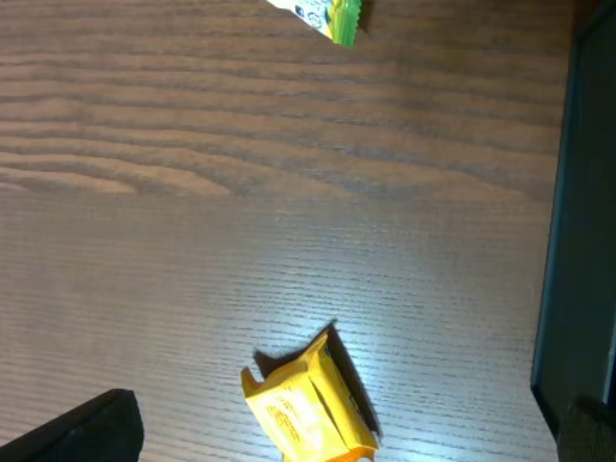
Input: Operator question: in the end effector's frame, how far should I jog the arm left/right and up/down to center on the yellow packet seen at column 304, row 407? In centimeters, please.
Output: 2.2 cm left; 10.8 cm down
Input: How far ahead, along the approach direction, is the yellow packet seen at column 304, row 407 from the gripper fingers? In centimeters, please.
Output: approximately 11.1 cm
